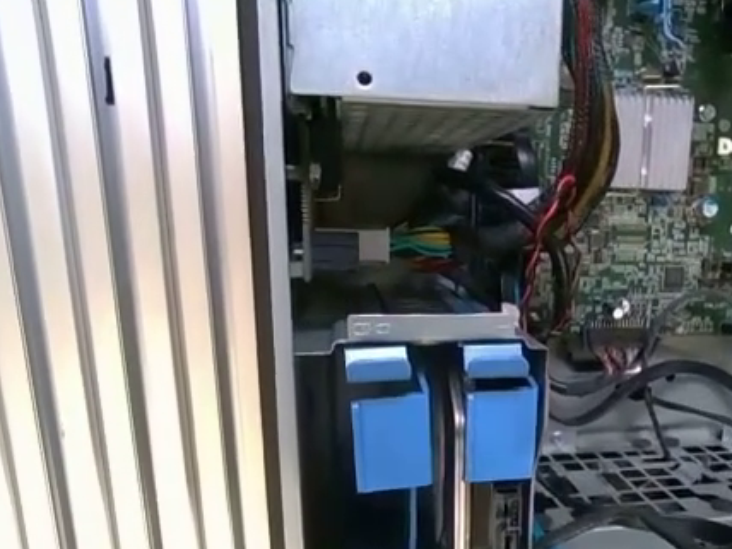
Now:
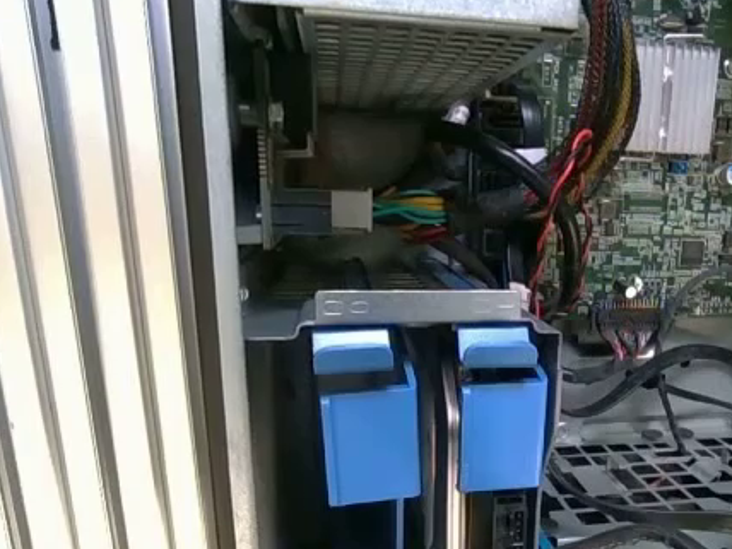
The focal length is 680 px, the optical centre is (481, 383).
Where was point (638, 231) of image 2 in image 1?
[625, 259]
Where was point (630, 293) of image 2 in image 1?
[617, 314]
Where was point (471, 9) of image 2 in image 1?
[473, 95]
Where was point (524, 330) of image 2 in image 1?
[518, 346]
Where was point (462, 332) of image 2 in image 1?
[467, 348]
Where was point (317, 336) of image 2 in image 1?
[348, 351]
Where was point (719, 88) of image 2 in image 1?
[694, 131]
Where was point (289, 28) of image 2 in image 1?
[328, 106]
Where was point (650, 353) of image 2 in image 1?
[637, 368]
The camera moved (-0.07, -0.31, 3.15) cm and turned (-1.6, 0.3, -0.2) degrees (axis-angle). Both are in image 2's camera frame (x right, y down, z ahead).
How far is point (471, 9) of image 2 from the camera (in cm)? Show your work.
In image 1: (473, 95)
Lens distortion: small
Corrected for the turn = (473, 95) rotated by (1.6, -0.3, 0.2) degrees = (470, 72)
Disparity in y = 72 - 9 = 63 px
Pixels from centre = 72 - 383 = -311 px
Depth = (focal length × move down - pixels from centre × move ahead) / disparity = (680 × (-0.31) - (-311) × 3.15) / 63 = (-210.8 - (-979.65)) / 63 = 768.85 / 63 = 12.2 cm
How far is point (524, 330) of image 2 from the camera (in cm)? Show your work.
In image 1: (518, 346)
Lens distortion: small
Corrected for the turn = (518, 346) rotated by (1.6, -0.3, 0.2) degrees = (515, 327)
Disparity in x = 515 - 524 = -9 px, too small to triangulate
Estimated depth ≈ 15.1 cm
